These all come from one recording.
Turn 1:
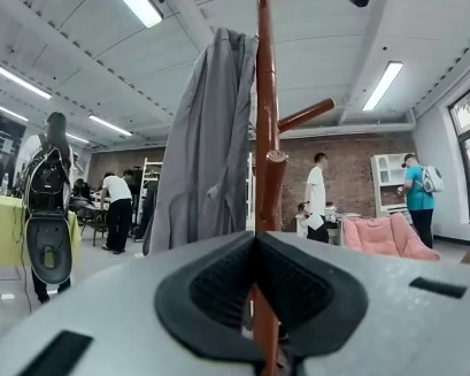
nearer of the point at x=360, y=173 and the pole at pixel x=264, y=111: The pole at pixel x=264, y=111
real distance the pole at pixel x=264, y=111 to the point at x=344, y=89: 3.28 m
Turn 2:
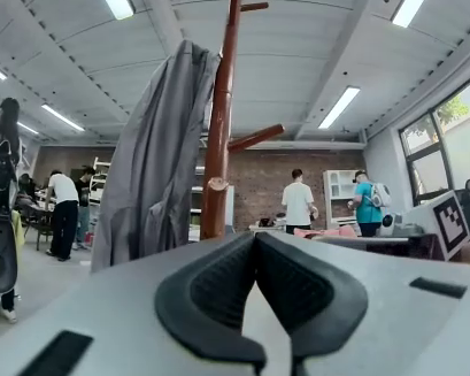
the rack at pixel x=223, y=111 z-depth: 0.24 m
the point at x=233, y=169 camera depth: 4.22 m
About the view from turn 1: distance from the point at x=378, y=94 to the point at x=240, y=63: 3.22 m
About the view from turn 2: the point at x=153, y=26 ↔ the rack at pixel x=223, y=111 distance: 2.22 m
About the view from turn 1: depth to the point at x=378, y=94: 2.01 m
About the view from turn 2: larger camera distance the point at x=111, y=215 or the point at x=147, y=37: The point at x=147, y=37
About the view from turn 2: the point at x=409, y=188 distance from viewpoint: 2.61 m
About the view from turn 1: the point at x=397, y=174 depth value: 2.92 m
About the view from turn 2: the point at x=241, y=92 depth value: 2.62 m
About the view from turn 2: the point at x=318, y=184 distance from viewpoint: 3.90 m
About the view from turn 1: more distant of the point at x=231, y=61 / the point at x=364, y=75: The point at x=364, y=75
